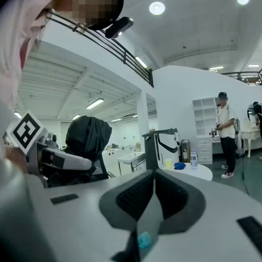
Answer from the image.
> the surface at <137, 133> further from lens than the round white table at <196, 173>
Yes.
> Can you tell if the surface at <206, 80> is more than 4 m away from the camera?
No.
> Checking: how far is the surface at <196, 81> from the round white table at <196, 173>?
3.00 m.
> What is the depth separation between the surface at <188, 131> and the surface at <154, 52>, the farther of the two?
1.41 m.
> Depth estimate for the surface at <96, 98>, please.
3.21 m.
